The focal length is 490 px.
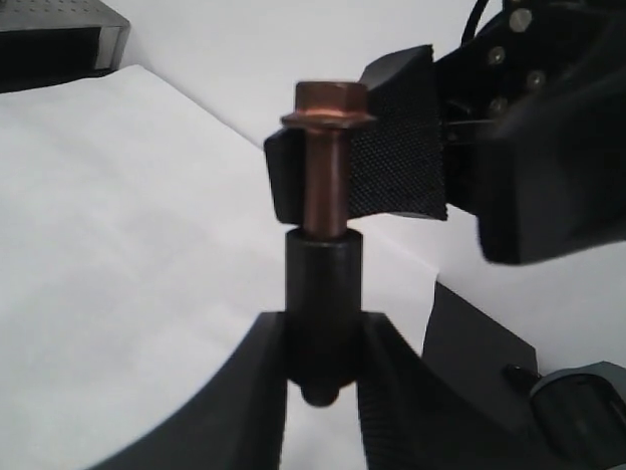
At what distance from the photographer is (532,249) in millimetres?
116

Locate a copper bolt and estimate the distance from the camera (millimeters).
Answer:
(326, 164), 107 millimeters

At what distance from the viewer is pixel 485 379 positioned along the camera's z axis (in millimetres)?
638

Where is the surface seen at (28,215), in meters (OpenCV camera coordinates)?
(-0.272, -0.019, 0.480)

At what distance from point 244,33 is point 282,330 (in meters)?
0.679

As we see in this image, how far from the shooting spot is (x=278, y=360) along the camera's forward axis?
0.322 feet

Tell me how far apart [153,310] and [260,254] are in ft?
0.544

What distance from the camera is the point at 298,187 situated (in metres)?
0.119

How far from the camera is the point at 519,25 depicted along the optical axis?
0.534 feet

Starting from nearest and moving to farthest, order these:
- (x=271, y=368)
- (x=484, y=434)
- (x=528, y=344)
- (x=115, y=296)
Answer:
(x=484, y=434)
(x=271, y=368)
(x=115, y=296)
(x=528, y=344)

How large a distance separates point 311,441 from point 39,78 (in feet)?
1.852

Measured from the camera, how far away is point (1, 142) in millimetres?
536

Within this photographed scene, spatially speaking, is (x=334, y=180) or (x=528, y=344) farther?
(x=528, y=344)

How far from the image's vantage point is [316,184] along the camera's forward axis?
0.109 metres

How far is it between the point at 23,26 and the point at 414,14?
1.627 feet

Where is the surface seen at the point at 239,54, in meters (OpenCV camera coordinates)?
(-0.108, -0.264, 0.718)

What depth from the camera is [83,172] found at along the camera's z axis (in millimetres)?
563

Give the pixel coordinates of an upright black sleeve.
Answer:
(322, 293)

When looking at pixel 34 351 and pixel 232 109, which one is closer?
pixel 34 351
